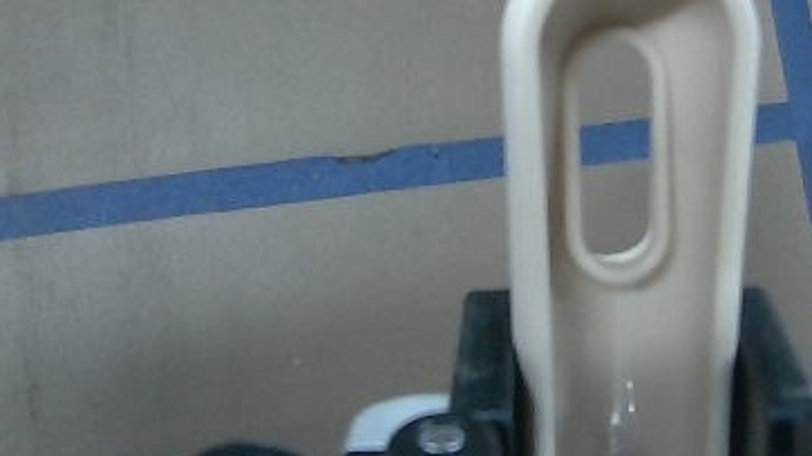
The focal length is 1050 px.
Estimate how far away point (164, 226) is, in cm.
24.1
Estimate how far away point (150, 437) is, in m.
0.233
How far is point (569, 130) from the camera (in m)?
0.152
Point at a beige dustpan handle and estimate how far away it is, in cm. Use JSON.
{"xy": [625, 336], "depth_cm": 15.5}
